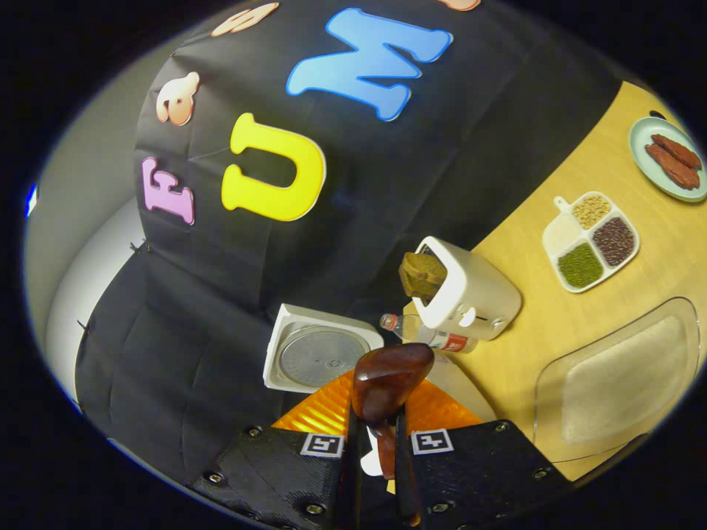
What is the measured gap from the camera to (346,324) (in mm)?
428

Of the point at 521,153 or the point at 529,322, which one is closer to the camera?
the point at 529,322

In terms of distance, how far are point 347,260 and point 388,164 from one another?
1.055 feet

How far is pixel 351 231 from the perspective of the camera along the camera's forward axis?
61.1 cm

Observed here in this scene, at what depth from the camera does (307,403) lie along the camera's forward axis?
3.73 inches

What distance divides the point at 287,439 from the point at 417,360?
0.199 feet

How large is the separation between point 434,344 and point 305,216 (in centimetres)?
45.9

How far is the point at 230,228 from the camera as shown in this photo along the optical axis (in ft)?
2.133

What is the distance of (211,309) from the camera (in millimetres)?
863

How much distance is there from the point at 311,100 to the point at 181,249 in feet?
2.463

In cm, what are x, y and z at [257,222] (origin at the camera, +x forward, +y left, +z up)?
(62.5, 27.4, 13.6)

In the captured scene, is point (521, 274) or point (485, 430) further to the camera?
point (521, 274)

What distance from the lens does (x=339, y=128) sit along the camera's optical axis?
430 mm

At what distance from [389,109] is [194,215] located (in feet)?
2.184

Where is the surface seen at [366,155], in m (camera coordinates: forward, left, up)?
(0.469, -0.024, 0.273)

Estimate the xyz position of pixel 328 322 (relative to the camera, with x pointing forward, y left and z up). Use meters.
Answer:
(0.414, 0.046, -0.118)

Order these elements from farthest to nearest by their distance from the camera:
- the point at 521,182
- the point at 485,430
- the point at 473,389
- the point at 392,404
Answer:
the point at 521,182 → the point at 473,389 → the point at 392,404 → the point at 485,430

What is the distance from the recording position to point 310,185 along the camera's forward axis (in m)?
0.532

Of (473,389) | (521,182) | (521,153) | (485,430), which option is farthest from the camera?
(521,182)

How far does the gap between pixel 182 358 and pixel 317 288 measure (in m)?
0.695

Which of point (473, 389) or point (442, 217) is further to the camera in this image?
point (442, 217)

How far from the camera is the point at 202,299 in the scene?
0.856 metres

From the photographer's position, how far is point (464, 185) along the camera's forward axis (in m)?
0.483
